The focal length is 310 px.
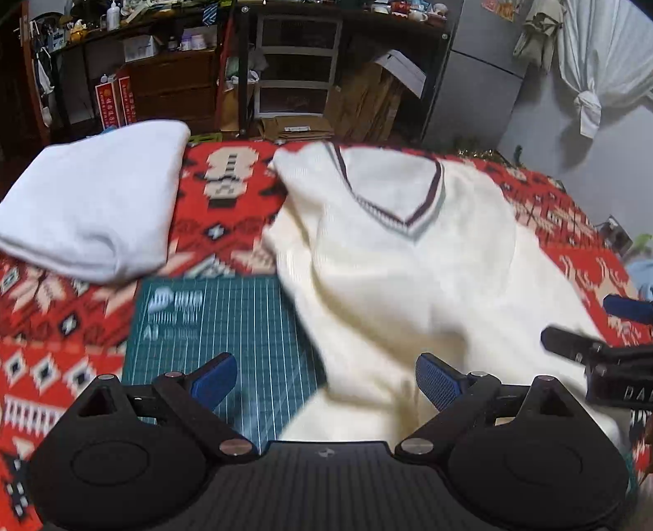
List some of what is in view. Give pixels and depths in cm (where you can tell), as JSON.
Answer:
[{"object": "green cutting mat", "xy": [219, 327], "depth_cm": 21.8}, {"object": "cream knitted V-neck vest", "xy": [411, 260]}, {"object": "blanket", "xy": [228, 212], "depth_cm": 31.1}, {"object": "folded white garment", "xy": [92, 203], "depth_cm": 25.0}]

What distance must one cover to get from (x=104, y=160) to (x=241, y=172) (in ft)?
0.597

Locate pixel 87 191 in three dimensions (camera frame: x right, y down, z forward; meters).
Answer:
(-0.262, -0.086, 0.260)

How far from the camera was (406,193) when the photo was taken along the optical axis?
0.366 meters

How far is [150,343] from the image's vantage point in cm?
20.0

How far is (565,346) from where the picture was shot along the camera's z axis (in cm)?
15.0

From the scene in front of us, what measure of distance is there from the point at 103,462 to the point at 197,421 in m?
0.029

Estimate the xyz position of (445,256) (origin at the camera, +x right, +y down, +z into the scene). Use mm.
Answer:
(119, -10, 296)

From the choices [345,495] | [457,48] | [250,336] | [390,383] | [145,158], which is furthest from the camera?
[457,48]

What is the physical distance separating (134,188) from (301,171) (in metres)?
0.178

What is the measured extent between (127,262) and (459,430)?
0.847 feet

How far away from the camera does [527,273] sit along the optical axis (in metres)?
0.298

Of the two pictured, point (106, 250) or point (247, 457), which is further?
point (106, 250)

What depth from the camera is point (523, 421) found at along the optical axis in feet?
0.194

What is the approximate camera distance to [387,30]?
4.250ft

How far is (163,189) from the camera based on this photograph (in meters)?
0.288

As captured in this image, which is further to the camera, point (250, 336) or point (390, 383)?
point (250, 336)

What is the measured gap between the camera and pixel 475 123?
1.509 metres
